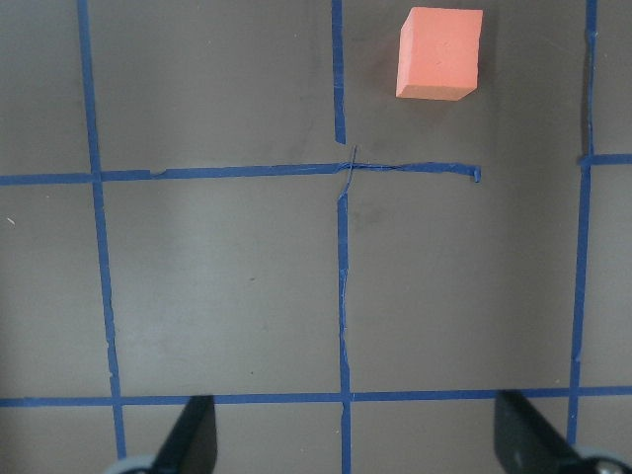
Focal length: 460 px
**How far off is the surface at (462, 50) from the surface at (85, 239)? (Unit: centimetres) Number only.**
40.0

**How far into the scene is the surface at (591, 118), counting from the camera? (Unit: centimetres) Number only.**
43.9

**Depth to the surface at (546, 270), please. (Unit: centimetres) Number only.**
46.1

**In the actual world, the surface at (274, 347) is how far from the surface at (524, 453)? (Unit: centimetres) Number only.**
37.3

